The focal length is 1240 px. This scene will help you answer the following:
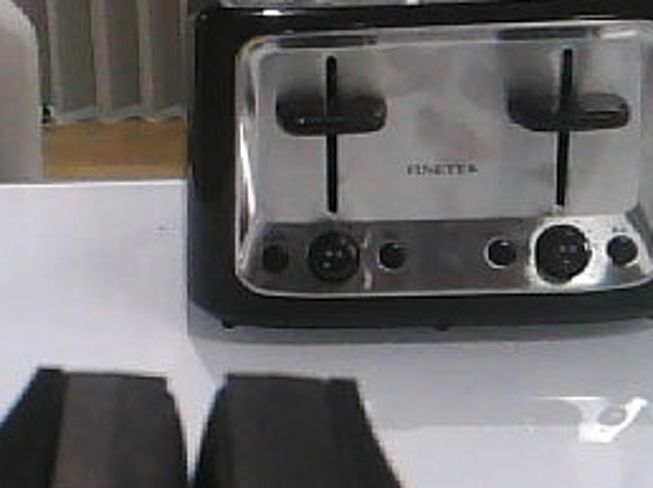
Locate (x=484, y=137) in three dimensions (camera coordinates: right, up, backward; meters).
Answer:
(0.080, 0.054, -0.641)

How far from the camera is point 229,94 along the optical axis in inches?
24.77

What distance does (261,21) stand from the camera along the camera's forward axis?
2.051 feet

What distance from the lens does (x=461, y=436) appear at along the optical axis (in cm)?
57.1

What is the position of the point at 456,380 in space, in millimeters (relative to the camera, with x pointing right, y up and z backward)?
(63, -67, -623)

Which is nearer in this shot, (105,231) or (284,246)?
(284,246)

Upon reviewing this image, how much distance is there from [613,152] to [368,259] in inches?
5.27

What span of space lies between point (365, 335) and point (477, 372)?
70 mm

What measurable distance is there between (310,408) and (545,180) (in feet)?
1.81

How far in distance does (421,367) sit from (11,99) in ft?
3.76

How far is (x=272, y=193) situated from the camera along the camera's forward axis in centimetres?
64.8

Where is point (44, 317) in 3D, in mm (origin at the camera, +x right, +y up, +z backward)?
(-161, -42, -700)

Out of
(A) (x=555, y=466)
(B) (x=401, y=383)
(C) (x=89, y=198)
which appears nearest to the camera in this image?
(A) (x=555, y=466)

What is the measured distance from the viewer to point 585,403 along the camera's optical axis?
1.971ft

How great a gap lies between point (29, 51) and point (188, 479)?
1.62m

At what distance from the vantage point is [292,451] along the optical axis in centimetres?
10.3

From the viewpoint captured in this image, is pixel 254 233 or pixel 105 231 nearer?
pixel 254 233

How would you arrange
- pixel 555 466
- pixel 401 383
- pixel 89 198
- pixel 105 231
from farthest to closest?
pixel 89 198 > pixel 105 231 > pixel 401 383 > pixel 555 466

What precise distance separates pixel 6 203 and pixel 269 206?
330 mm

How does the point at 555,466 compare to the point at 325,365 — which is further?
the point at 325,365

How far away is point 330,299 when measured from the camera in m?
0.66

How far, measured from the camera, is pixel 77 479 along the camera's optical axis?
0.10m

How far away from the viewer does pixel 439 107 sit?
636 millimetres
